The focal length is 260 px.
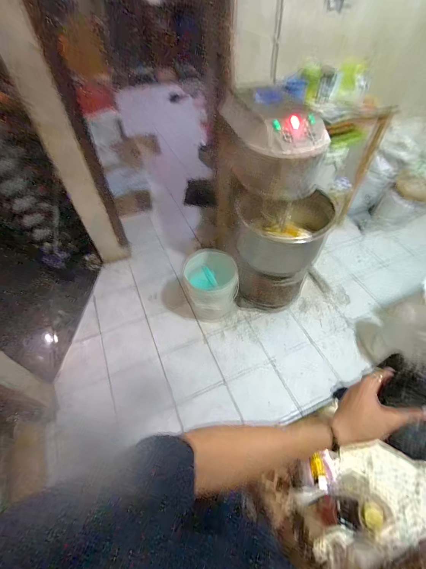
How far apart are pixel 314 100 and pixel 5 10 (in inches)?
65.82

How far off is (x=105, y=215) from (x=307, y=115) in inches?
57.74

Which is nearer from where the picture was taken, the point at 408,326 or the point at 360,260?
the point at 408,326

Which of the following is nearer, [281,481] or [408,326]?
[281,481]

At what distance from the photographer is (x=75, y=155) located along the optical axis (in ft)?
4.874

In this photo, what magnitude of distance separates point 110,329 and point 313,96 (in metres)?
2.127

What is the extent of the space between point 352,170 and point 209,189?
49.30 inches

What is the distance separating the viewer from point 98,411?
58.34 inches

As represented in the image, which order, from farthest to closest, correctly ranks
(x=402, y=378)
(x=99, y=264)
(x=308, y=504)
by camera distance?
1. (x=99, y=264)
2. (x=308, y=504)
3. (x=402, y=378)

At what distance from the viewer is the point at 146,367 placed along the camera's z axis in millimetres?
1642

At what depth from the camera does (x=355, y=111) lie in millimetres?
1748

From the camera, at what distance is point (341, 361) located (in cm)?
159.9

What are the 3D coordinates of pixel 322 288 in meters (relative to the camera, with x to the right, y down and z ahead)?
(0.807, 0.027, 1.902)

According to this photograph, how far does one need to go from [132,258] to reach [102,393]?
104.2cm

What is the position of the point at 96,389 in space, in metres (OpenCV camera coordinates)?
(-0.702, 0.631, 1.556)

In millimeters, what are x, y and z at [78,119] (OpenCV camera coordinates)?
(-792, -974, 1523)

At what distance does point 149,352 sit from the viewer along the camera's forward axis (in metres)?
1.716

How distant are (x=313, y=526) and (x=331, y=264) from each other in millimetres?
2022

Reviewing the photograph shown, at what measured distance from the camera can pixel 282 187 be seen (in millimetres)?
1267

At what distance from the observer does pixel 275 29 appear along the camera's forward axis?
4.877 ft

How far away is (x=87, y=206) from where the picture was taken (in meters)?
1.806

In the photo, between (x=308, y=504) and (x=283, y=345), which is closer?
(x=308, y=504)

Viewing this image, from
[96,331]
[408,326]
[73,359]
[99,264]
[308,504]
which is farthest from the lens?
[99,264]
